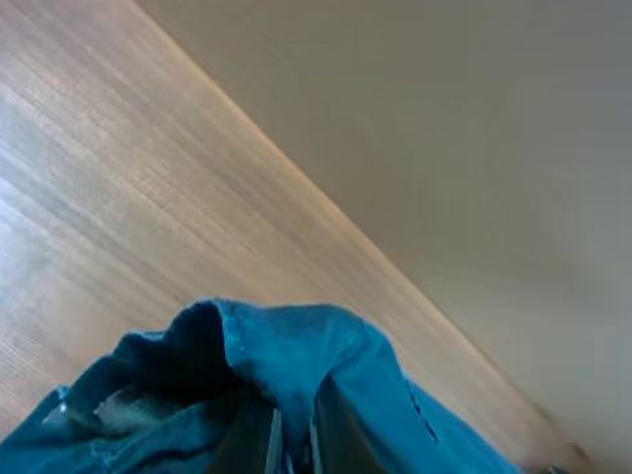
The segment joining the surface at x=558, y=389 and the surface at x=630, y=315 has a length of 19.5 centimeters.
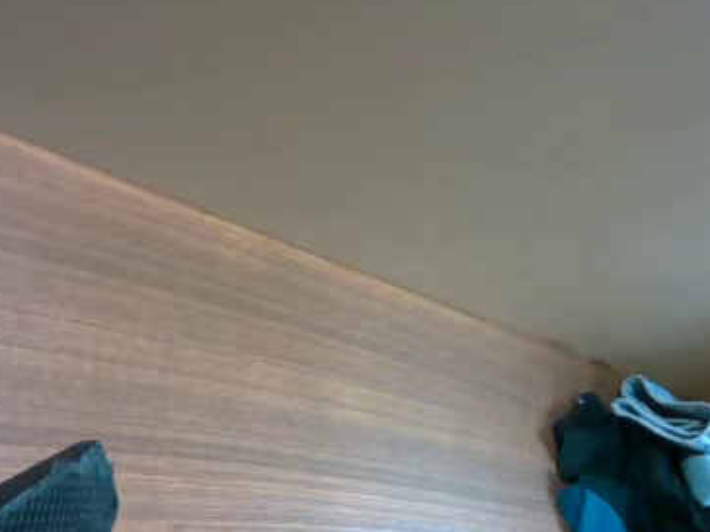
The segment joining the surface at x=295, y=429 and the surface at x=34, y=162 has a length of 30.8 centimeters.
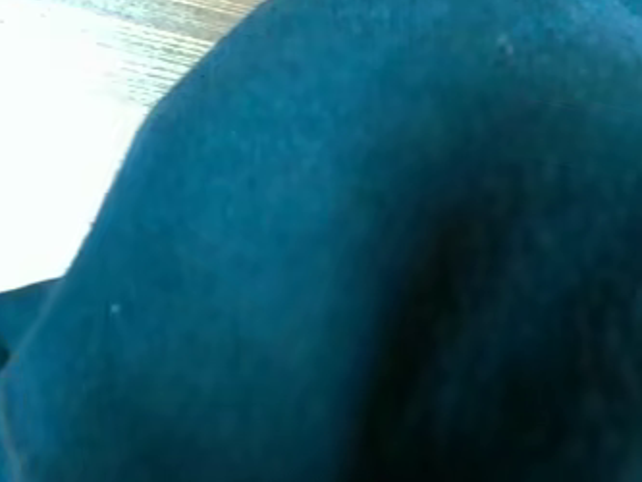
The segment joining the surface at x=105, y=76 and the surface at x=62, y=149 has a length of 3.6 centimeters.
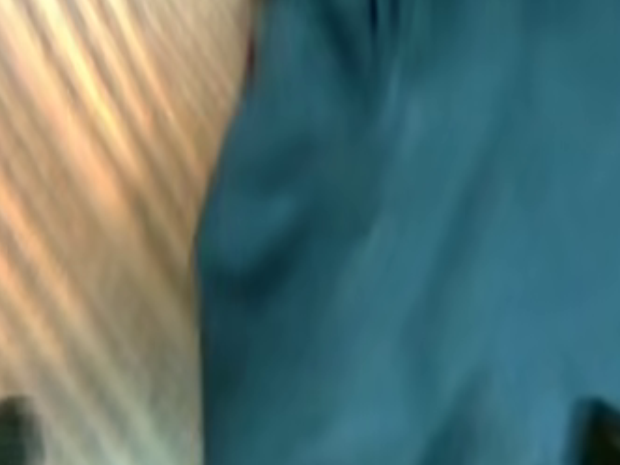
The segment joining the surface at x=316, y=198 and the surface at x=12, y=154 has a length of 6.3 centimeters.
